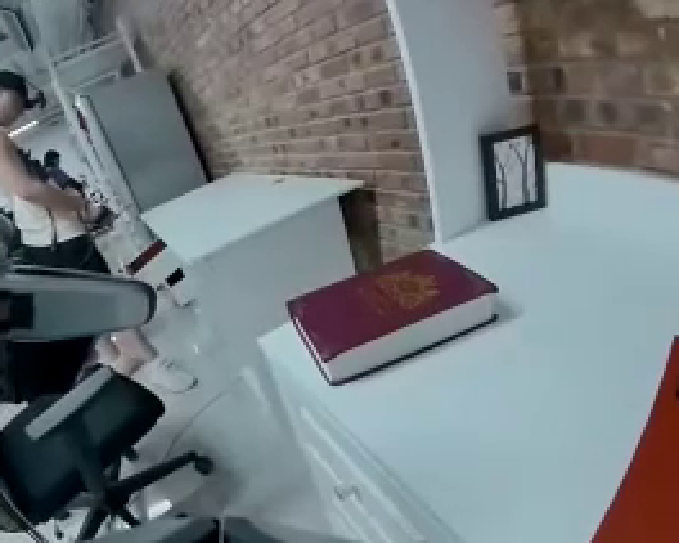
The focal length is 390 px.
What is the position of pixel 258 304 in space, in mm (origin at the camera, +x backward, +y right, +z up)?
(-1167, -244, -100)

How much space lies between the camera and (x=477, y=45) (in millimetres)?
641

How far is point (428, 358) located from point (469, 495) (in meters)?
0.17

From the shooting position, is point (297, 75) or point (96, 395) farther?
point (297, 75)

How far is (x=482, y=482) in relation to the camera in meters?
0.29

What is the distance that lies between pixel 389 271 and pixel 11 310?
459 mm

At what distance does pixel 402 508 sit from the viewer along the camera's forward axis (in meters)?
0.34

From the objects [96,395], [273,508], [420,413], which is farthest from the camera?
[273,508]

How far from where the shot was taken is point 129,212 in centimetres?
228.8

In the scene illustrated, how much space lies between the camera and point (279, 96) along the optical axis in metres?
1.46

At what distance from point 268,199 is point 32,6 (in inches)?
121.10

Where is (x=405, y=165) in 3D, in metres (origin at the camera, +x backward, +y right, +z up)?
(-1.127, 0.188, 0.296)

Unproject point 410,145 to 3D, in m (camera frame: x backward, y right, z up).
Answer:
(-1.072, 0.195, 0.337)

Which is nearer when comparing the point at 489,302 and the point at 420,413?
the point at 420,413

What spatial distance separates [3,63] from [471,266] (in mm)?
4937

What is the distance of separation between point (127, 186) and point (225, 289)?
61.48 inches

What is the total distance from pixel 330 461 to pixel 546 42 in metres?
0.80

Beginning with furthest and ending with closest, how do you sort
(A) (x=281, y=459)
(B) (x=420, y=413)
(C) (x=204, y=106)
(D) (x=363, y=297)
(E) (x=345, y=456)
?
(C) (x=204, y=106) > (A) (x=281, y=459) > (D) (x=363, y=297) > (E) (x=345, y=456) > (B) (x=420, y=413)

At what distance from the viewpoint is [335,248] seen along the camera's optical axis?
4.190 feet

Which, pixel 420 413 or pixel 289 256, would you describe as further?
pixel 289 256

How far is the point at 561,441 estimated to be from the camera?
0.31 meters

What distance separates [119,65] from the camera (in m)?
2.66

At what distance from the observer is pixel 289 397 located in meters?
0.54
